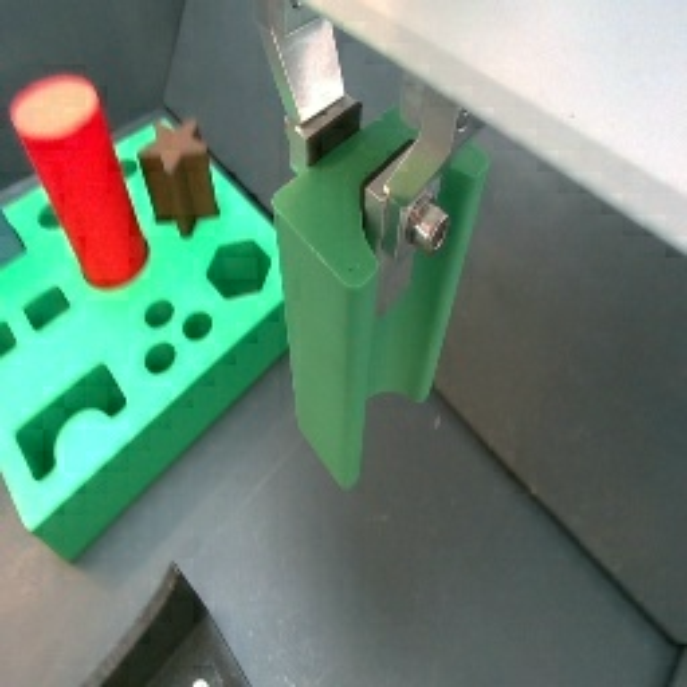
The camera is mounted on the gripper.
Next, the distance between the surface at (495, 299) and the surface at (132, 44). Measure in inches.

17.9in

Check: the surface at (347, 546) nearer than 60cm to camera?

yes

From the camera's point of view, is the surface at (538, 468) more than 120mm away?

yes

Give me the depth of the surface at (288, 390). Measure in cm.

34.6cm, roughly.

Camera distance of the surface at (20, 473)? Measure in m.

About 0.254m.

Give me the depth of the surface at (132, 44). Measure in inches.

Looks like 18.9in.

